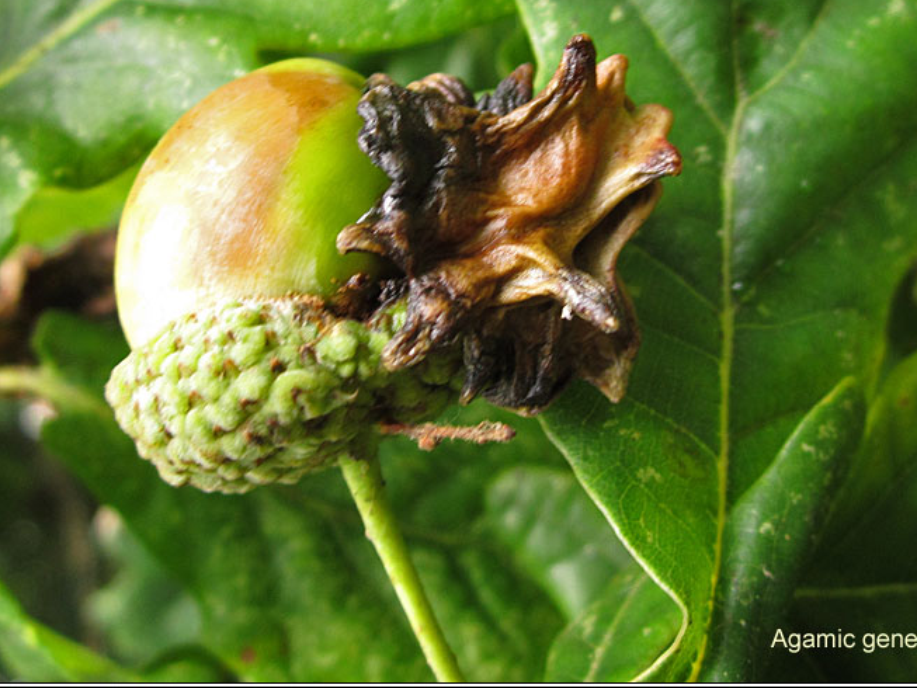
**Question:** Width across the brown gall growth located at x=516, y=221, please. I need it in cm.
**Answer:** 1.6

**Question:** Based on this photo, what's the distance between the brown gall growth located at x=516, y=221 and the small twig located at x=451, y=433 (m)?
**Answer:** 0.011

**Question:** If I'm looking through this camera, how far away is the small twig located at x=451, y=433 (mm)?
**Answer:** 71

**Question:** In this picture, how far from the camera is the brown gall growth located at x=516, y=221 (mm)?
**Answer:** 69

